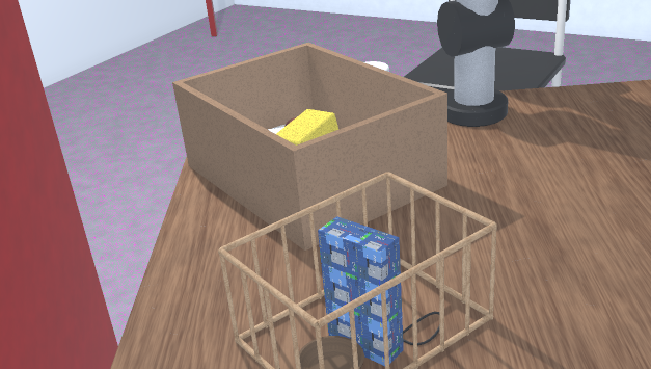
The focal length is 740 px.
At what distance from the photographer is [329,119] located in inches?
49.59

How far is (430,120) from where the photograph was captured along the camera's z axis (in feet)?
3.937

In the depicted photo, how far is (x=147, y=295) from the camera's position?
1069mm

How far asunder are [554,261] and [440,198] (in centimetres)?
23.0

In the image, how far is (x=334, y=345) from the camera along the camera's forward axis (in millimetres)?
919

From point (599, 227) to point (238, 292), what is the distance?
55.7 cm

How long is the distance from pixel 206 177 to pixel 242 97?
0.577ft

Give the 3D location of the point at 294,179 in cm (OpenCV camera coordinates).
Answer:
(-4.6, -0.8, 108.5)

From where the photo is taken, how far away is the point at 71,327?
1.683m

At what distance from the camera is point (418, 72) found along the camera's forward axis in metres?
2.468

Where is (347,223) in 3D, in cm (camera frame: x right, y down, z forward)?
(2.6, 4.7, 87.4)

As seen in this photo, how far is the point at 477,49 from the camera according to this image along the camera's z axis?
56.47 inches

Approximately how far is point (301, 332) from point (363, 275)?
0.165m

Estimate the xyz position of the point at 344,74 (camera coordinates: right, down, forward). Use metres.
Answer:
(0.035, -0.208, 1.406)

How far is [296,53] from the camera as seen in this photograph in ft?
4.834

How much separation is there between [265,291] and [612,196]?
66.3 cm

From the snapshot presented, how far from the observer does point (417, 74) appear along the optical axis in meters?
2.452
